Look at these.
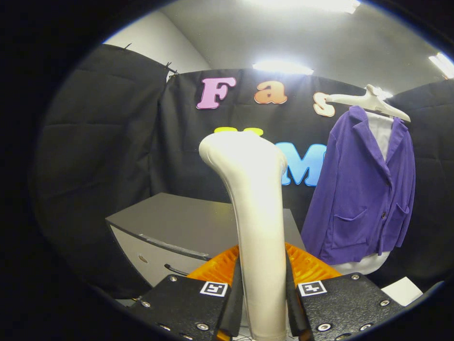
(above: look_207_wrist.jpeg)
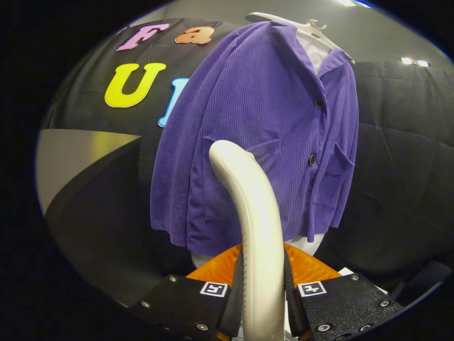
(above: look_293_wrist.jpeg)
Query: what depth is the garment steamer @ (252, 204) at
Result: around 0.117 meters
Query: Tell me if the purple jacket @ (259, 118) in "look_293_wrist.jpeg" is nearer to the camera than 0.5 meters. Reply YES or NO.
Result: YES
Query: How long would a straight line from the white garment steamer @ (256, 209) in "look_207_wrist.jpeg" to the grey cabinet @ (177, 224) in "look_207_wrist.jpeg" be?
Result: around 0.384 meters
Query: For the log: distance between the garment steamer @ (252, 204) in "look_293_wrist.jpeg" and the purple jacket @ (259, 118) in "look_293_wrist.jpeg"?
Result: around 0.163 meters
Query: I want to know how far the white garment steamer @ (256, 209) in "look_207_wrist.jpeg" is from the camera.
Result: around 0.108 meters
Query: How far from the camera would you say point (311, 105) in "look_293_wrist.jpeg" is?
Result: around 0.230 meters
